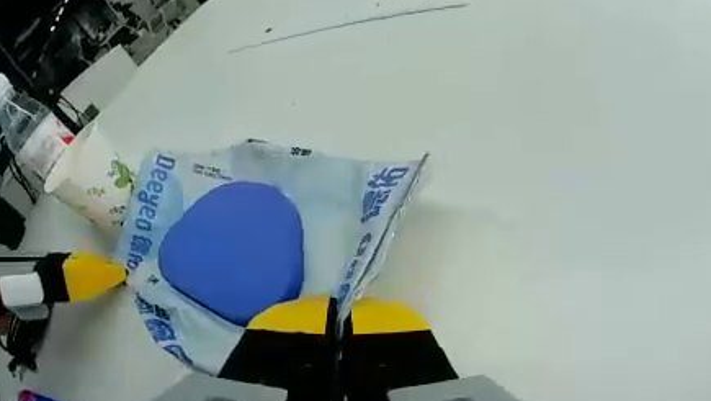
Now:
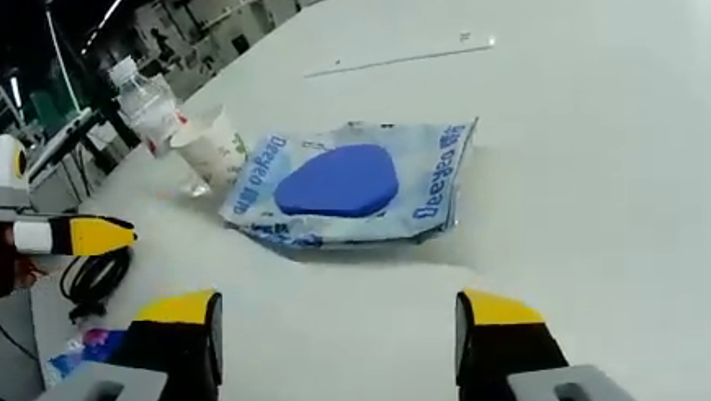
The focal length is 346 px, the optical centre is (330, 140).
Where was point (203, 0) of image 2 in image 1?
out of view
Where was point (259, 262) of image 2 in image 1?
[146, 347]
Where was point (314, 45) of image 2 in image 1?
[252, 6]
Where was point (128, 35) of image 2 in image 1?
[96, 5]
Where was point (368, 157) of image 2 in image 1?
[265, 214]
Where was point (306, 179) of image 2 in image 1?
[190, 236]
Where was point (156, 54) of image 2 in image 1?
[123, 22]
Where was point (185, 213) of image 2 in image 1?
[94, 248]
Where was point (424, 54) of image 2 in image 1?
[373, 17]
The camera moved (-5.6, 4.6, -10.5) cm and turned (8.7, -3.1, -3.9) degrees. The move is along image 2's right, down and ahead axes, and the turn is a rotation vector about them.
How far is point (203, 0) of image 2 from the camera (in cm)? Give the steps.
Match in image 1: out of view, so can't triangulate
Depth ≈ 477.1 cm
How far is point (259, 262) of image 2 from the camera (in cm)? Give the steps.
Match in image 1: (146, 347)
Lens distortion: too large to triangulate
Depth ≈ 24.8 cm
